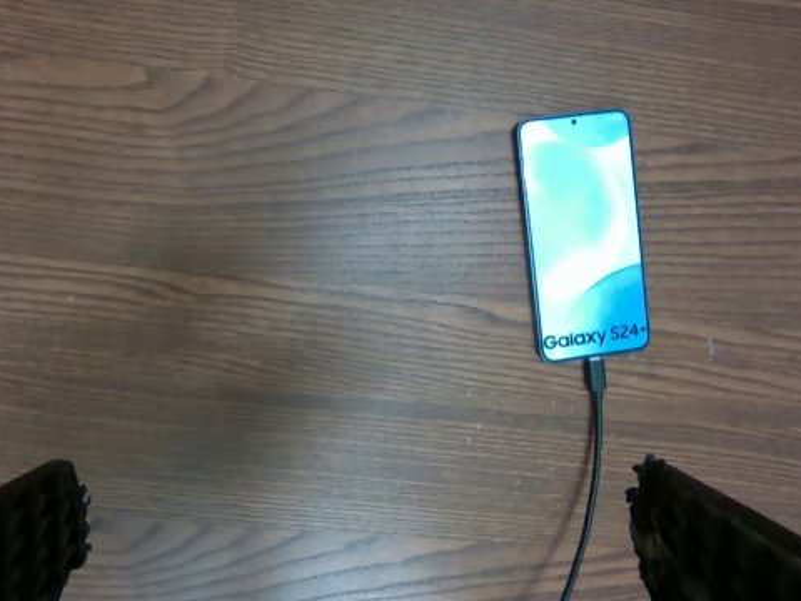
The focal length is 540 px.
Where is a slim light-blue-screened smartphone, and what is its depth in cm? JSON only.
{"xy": [574, 147], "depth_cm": 34.3}
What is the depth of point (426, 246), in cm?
35.0
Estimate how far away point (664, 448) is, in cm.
37.2
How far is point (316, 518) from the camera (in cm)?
35.7
